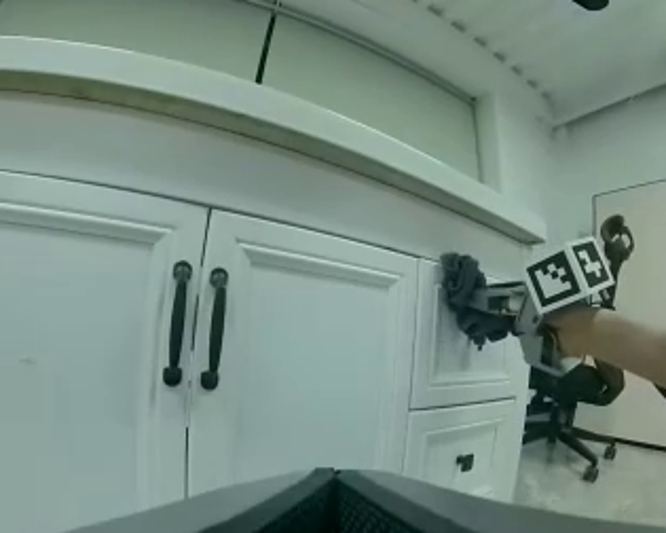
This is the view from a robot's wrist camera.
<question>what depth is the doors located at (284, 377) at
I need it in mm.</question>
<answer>Around 333 millimeters.</answer>
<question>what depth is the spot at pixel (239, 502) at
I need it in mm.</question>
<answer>Around 74 millimeters.</answer>
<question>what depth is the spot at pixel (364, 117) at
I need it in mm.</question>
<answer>Around 1934 millimeters.</answer>
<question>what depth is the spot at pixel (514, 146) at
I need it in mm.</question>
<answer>Around 2307 millimeters.</answer>
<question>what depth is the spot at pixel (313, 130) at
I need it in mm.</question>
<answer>Around 357 millimeters.</answer>
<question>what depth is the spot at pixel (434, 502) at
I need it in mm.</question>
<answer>Around 74 millimeters.</answer>
